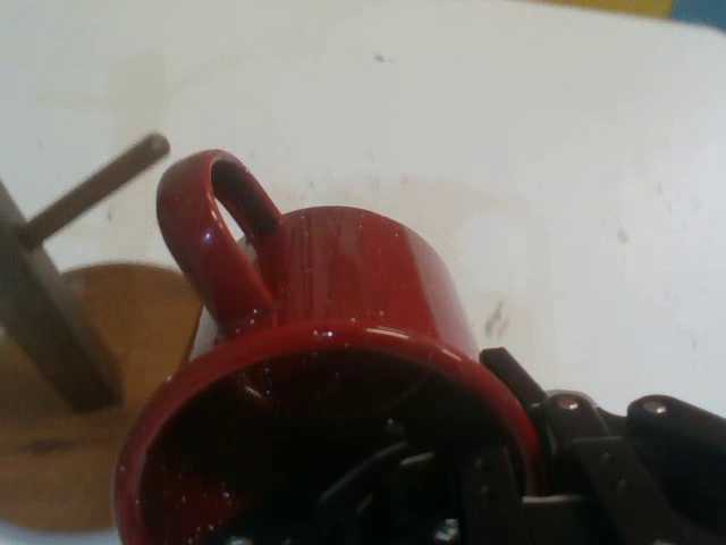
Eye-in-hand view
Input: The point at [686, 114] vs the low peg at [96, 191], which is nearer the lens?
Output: The low peg at [96, 191]
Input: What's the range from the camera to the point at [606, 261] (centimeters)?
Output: Approx. 42cm
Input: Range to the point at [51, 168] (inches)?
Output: Approx. 18in
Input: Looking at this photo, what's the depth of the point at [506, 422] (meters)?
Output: Approx. 0.13m
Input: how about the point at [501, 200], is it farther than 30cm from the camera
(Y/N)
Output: Y
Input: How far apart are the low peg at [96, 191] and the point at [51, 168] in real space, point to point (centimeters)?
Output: Approx. 24cm
